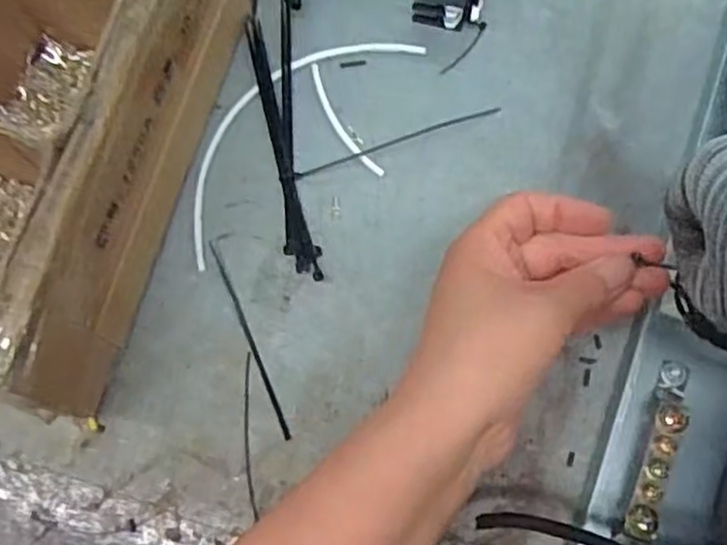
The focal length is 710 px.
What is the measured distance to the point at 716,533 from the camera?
327 millimetres

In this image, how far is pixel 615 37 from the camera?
41.0cm

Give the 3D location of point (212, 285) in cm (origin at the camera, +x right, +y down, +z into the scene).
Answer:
(-8.0, 0.7, 37.5)

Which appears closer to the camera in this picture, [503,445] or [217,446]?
[503,445]

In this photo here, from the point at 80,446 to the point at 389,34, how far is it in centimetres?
28.1

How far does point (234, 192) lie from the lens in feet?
1.27

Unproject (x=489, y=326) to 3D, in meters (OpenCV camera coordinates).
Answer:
(0.052, 0.022, 0.289)

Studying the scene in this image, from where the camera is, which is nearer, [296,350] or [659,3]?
[296,350]

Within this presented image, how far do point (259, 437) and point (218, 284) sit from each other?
3.27 inches

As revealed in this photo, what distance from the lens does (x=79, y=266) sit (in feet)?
0.99

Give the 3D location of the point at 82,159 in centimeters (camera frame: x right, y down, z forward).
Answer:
(-11.5, -4.6, 29.0)

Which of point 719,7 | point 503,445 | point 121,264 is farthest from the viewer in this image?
point 719,7

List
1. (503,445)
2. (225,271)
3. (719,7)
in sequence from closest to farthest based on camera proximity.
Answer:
(503,445) < (225,271) < (719,7)

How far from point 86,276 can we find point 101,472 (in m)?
0.11

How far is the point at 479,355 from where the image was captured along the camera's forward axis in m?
0.28

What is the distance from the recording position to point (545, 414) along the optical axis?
1.166 ft

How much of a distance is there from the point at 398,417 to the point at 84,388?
155mm

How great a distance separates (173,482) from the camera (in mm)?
351

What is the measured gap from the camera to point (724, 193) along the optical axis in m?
0.24

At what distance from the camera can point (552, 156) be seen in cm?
39.0

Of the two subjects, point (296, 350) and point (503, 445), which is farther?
point (296, 350)

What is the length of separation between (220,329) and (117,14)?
15.8 cm

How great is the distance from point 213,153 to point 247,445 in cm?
16.1
